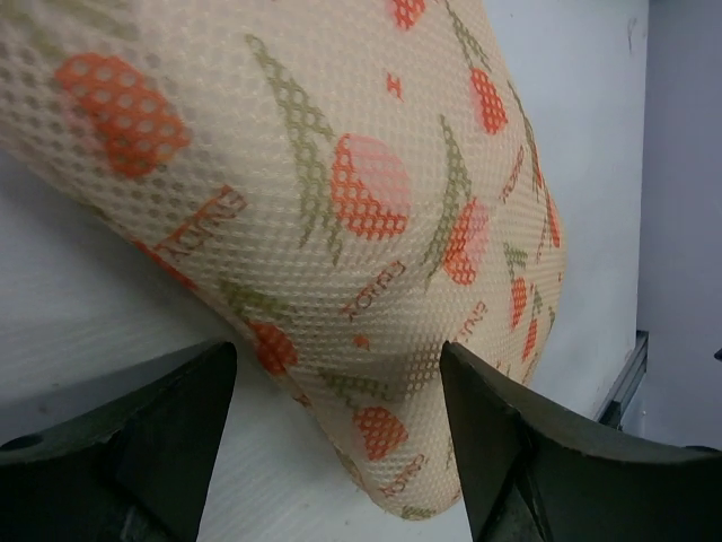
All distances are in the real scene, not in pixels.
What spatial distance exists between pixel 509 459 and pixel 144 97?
0.095m

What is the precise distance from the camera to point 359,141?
4.07 inches

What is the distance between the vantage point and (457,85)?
0.128 meters

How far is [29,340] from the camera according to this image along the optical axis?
10.9 centimetres

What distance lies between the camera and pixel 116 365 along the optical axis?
0.410 ft

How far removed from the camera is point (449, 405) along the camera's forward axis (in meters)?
0.134

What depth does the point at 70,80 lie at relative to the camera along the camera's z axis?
74 millimetres

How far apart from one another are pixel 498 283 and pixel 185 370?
109 millimetres

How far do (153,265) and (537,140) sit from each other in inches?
11.65

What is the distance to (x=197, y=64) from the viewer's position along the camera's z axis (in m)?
0.080

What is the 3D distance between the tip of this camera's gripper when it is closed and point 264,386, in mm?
38

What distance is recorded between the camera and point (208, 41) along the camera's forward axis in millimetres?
81

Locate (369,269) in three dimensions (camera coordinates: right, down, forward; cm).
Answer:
(0.0, -0.1, 11.5)

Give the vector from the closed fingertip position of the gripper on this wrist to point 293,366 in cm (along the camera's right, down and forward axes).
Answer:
(-1.3, 0.2, -2.4)

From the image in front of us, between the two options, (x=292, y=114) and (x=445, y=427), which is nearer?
(x=292, y=114)

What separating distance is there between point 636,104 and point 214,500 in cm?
64.0

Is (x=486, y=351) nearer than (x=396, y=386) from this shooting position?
No

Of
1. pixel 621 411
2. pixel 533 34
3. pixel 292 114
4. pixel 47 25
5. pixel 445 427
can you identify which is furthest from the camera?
pixel 621 411

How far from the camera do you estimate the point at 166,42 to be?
0.252 ft

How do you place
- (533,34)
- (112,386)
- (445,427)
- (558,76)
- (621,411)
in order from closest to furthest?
(112,386), (445,427), (533,34), (558,76), (621,411)

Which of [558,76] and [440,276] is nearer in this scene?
[440,276]

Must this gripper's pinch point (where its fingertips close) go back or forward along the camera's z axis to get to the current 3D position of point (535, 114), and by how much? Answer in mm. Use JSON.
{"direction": "forward", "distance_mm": 176}

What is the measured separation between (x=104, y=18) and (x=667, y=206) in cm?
75.9

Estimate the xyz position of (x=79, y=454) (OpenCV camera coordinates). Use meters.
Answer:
(-0.042, 0.026, 0.064)

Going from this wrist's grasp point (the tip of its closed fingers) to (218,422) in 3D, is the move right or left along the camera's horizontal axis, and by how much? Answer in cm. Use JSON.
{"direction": "left", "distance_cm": 3.5}

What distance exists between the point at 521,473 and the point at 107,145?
9.6 centimetres

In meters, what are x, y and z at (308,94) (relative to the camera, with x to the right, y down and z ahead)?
(-0.013, -0.039, 0.094)
